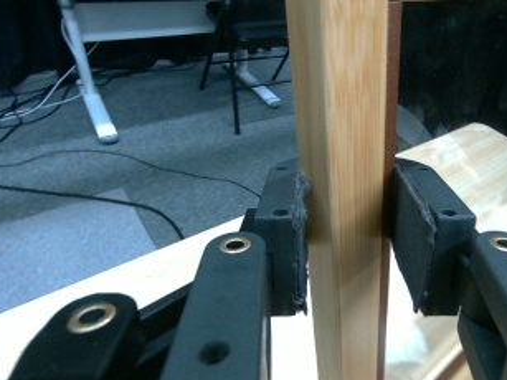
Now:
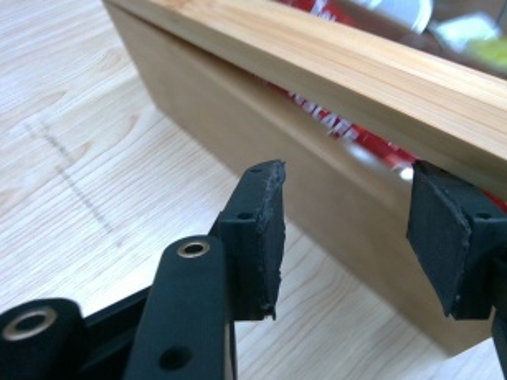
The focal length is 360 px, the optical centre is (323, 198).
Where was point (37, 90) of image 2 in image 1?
out of view
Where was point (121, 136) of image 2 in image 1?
out of view
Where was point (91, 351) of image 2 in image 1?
on the gripper
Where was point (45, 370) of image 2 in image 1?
on the gripper
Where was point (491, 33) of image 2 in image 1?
out of view
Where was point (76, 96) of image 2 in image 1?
out of view
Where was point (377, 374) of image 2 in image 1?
out of view
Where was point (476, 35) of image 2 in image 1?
out of view
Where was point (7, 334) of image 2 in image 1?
on the gripper
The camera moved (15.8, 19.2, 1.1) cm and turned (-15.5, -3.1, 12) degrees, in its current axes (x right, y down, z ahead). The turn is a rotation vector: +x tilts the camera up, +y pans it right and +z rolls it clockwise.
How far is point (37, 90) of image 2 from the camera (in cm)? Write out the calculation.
In image 1: out of view, so can't triangulate
Depth by eye: about 24.7 cm
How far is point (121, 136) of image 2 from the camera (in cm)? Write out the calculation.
In image 1: out of view, so can't triangulate
Depth by eye: about 22.3 cm
